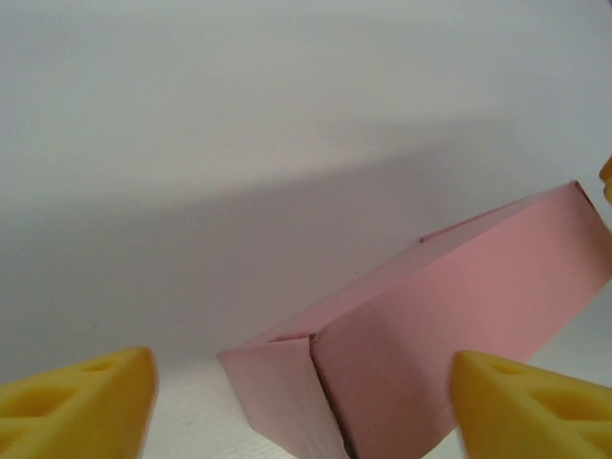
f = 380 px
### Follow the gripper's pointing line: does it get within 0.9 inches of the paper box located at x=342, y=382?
yes

